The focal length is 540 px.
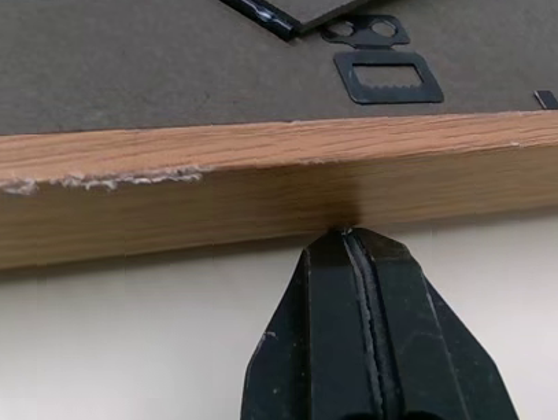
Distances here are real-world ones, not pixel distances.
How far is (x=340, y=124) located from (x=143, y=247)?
3.9cm

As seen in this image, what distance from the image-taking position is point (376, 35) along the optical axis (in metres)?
0.124

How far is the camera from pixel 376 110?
10.5 centimetres

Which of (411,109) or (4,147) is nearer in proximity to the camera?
(4,147)

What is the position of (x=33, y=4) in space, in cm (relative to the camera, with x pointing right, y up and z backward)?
(-4.8, 4.0, -10.6)

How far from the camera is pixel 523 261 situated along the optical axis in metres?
0.125

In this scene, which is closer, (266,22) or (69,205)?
(69,205)

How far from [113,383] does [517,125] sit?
0.285 feet

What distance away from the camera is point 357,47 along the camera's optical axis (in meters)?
0.119

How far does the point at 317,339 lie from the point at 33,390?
5.1 centimetres

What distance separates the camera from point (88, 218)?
81 mm

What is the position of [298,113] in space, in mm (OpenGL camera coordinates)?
(4, 18, -99)

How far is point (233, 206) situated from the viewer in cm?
8.7

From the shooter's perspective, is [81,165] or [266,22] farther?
[266,22]

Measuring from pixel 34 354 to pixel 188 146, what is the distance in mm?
44

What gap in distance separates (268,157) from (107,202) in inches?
0.97

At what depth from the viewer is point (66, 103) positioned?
89mm

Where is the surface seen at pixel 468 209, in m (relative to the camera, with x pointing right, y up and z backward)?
(0.039, 0.000, -0.111)

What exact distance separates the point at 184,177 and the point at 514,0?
124mm

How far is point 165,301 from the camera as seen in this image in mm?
96

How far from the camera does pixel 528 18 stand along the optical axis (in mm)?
148
